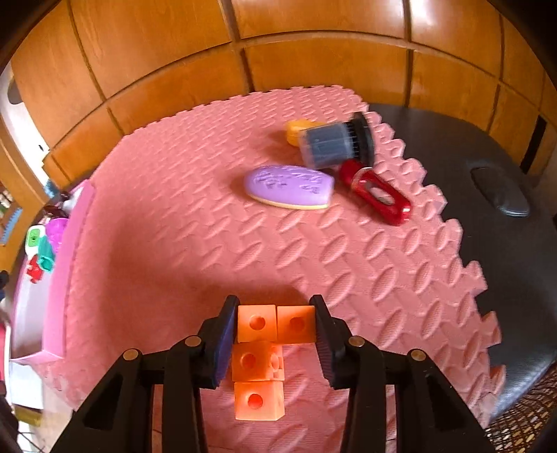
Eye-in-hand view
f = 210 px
how far away is point x=358, y=116 from point x=237, y=181
In inches, please. Answer in a sentence.
Point x=237, y=181 and point x=358, y=116 are 5.3 in apart.

Locate a grey cylinder and estimate the distance from the camera (inches). Answer 'not visible' if you can't see it.
x=330, y=142, 6.6 in

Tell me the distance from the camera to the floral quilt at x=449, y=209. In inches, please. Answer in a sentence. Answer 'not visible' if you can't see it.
not visible

Depth reading at the pink foam mat at x=174, y=244, in inches? Answer in a sentence. Answer 'not visible' if you can't see it.
By my estimate, the pink foam mat at x=174, y=244 is 7.0 in from the camera.

